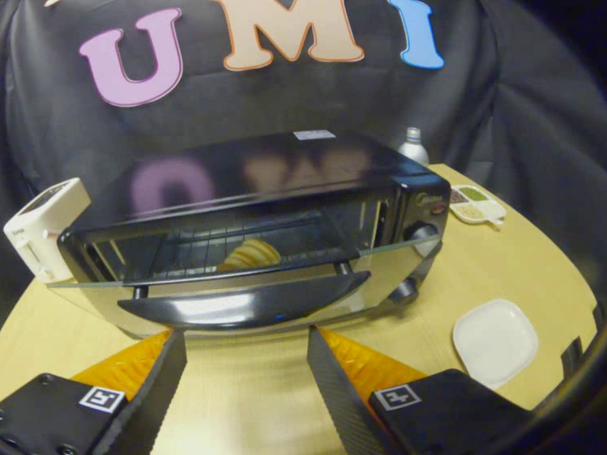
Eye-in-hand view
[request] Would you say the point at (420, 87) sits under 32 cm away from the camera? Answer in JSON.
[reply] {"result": false}
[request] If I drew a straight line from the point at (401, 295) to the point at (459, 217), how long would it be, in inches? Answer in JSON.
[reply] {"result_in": 12.3}
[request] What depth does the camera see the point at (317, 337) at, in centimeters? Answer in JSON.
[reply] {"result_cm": 13.7}
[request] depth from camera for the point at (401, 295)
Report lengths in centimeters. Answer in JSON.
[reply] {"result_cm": 25.7}
